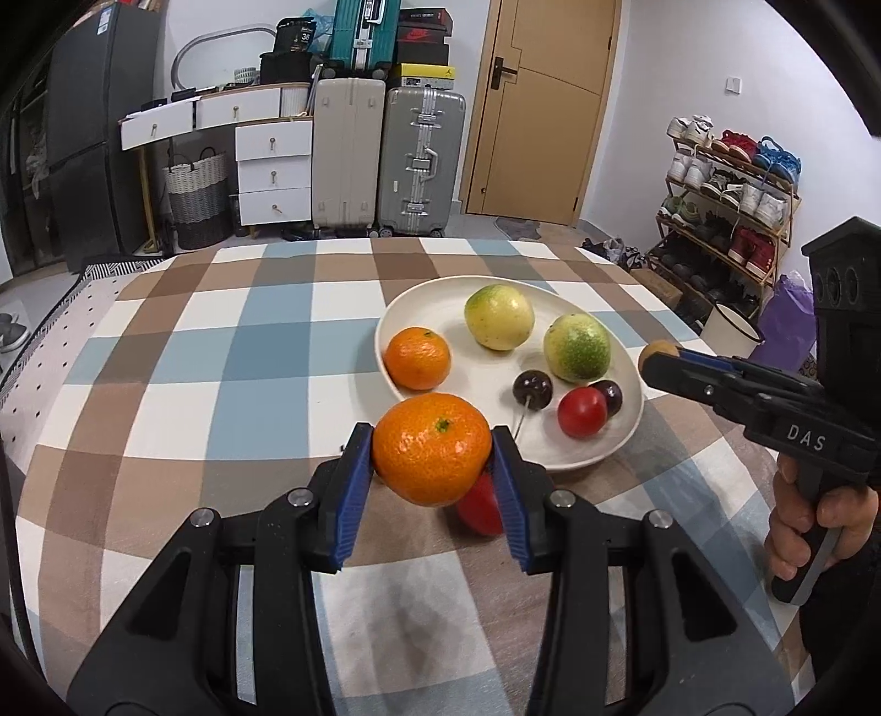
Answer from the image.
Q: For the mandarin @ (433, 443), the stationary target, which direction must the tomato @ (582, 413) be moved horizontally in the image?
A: left
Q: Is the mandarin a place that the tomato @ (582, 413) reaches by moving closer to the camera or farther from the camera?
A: closer
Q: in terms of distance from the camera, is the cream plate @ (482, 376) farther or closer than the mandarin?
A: farther
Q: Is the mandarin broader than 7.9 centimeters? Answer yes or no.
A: no
